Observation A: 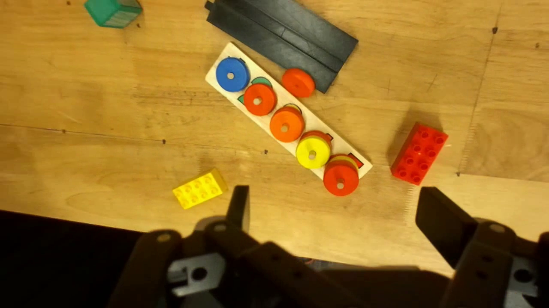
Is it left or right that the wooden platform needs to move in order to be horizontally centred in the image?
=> right
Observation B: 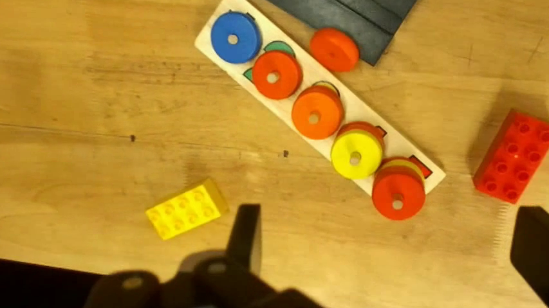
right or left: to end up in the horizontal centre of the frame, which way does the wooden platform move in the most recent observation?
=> right
